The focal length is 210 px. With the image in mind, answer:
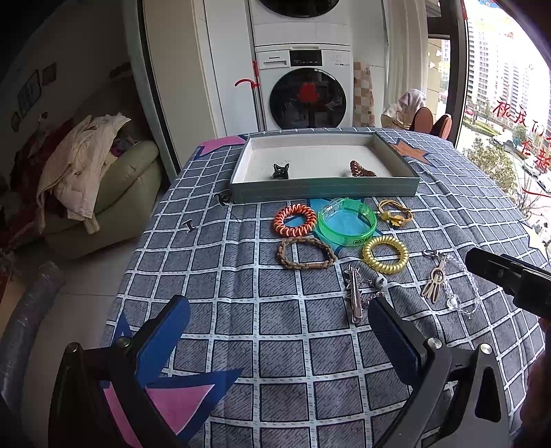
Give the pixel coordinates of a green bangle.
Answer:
[346,221]

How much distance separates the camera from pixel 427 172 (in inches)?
13.19

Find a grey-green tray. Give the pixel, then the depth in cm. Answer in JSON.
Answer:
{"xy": [324, 194], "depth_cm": 29.5}

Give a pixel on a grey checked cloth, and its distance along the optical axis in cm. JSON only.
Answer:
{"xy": [276, 345], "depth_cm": 16.5}

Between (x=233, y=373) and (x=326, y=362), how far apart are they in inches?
3.10

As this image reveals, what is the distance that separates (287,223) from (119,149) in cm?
112.5

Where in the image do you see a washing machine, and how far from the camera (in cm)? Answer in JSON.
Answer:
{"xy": [307, 93], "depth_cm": 109.8}

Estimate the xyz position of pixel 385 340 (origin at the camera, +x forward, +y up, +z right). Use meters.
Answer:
(0.082, -0.049, 0.051)

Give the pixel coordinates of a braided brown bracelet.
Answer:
(305,253)

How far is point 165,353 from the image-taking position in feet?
0.24

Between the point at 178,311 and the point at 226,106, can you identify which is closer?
the point at 178,311

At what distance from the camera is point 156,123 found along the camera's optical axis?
0.90 m

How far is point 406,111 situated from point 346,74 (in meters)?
0.47

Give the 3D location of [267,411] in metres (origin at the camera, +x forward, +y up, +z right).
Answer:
(0.123, -0.137, -0.008)

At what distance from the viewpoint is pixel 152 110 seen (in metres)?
0.84

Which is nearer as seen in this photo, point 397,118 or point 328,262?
point 328,262

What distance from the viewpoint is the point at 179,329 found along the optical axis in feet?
0.30

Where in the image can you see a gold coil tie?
[385,254]

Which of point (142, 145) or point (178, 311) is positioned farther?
point (142, 145)

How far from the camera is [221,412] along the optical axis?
123mm

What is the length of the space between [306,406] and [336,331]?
0.07 m

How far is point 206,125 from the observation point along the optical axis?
96.2 cm

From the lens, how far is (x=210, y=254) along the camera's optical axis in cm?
24.8
